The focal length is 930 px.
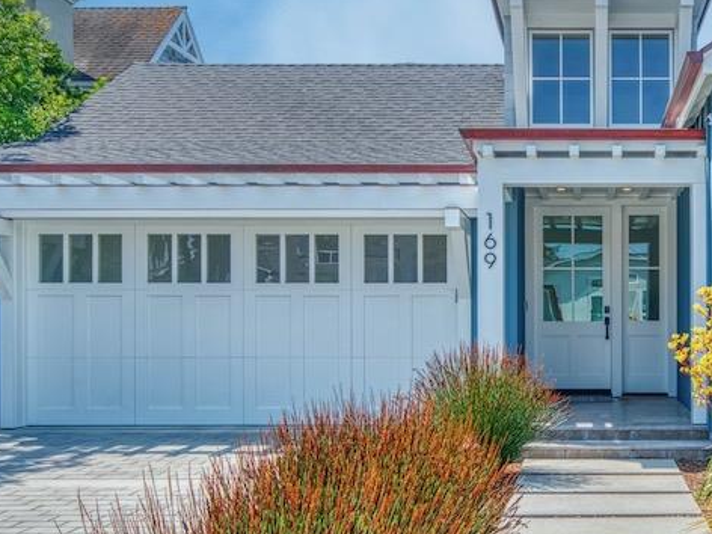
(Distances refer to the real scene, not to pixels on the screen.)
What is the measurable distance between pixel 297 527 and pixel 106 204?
868 cm

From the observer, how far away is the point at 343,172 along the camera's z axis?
1022cm

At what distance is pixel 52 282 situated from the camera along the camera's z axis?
39.3 ft

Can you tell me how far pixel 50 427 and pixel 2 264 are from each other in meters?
1.92

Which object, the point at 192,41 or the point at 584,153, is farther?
the point at 192,41

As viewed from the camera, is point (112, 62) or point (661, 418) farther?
point (112, 62)

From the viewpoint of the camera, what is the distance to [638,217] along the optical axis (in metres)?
10.9

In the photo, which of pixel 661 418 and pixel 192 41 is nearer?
pixel 661 418

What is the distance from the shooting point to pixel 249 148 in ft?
38.4

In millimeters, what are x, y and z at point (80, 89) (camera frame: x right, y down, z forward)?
(-4897, -3250, 19507)

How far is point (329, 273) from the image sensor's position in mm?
11187

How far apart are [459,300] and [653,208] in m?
2.59

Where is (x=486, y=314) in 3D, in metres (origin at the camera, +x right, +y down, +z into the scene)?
(1.23, 0.44, 8.63)

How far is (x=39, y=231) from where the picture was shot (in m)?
12.0

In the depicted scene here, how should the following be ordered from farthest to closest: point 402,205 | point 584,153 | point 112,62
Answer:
point 112,62, point 402,205, point 584,153

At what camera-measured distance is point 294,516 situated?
108 inches

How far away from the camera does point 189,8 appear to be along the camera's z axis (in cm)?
2584

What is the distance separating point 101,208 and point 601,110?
561 centimetres

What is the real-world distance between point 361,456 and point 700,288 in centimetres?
436

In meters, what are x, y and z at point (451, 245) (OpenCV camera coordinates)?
(1.10, -0.24, 10.44)

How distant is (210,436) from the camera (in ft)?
35.1

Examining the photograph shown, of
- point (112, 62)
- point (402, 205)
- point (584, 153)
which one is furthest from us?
point (112, 62)

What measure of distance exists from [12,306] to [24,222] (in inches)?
39.4
